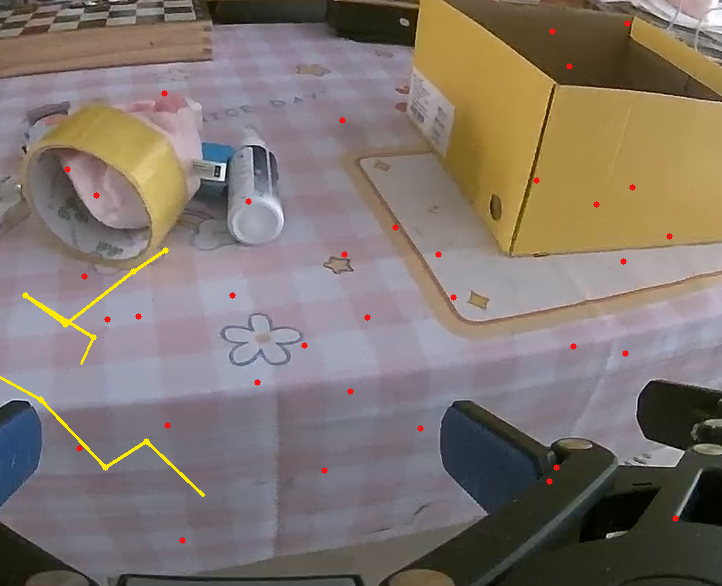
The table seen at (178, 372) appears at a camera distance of 288 mm.
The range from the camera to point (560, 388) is 357 mm.
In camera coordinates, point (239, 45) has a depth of 664 mm.
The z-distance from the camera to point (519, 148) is 365 mm.
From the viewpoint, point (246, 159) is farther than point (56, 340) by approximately 94 mm.
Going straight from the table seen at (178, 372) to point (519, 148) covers 237 mm.
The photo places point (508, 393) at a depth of 344 mm.
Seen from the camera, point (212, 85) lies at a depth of 562 mm.
